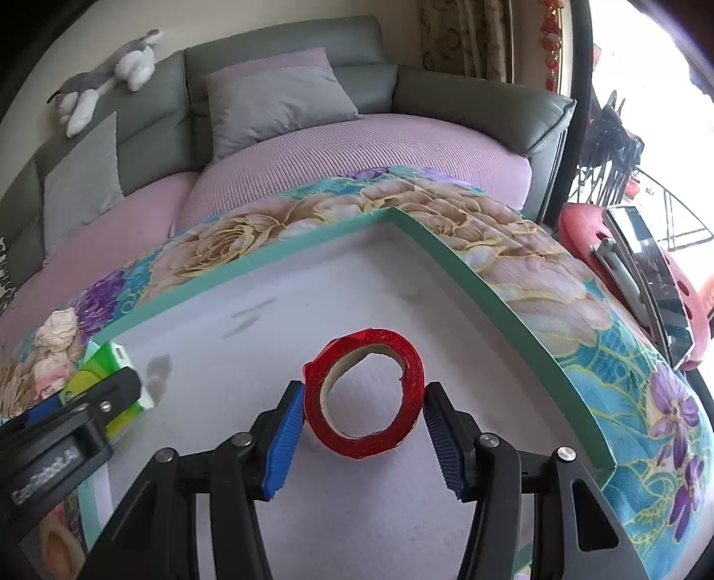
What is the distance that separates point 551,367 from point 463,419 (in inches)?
2.69

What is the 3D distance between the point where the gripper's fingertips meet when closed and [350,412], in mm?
19

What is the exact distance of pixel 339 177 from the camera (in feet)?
1.142

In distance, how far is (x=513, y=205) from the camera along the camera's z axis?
57.1cm

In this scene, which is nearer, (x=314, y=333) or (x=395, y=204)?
(x=314, y=333)

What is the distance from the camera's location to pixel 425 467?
11.6 cm

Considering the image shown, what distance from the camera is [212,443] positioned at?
0.423ft

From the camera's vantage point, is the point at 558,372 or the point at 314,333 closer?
the point at 558,372

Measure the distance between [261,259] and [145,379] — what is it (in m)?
0.131

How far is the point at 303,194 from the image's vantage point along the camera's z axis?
316 mm

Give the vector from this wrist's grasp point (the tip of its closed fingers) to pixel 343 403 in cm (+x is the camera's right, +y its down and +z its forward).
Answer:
(-1.1, 1.1, 1.2)

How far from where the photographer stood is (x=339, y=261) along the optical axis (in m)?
0.211

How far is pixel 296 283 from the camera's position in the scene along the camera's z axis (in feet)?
0.660

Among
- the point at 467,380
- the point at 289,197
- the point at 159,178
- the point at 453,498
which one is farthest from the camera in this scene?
the point at 159,178

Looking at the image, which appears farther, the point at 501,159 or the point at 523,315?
the point at 501,159

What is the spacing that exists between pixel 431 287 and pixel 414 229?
47mm

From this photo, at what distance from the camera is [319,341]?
16.7 centimetres

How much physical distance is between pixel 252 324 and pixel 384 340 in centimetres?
10.6

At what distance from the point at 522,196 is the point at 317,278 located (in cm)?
63.7

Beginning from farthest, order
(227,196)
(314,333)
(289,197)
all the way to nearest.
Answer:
(227,196) > (289,197) > (314,333)

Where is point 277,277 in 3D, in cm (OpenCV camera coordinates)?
(-6.4, -2.9, 20.2)

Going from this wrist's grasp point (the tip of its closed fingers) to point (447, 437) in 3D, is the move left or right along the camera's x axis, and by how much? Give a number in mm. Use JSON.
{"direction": "right", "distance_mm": 27}

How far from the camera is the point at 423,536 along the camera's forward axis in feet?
0.309

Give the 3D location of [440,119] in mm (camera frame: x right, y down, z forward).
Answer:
(237, -590, 650)

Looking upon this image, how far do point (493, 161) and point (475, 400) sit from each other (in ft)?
1.847

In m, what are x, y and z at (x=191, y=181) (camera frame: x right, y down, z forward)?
(-0.500, -0.392, 0.622)

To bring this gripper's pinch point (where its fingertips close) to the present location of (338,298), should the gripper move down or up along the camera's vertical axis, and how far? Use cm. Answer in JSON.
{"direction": "up", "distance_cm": 4.8}
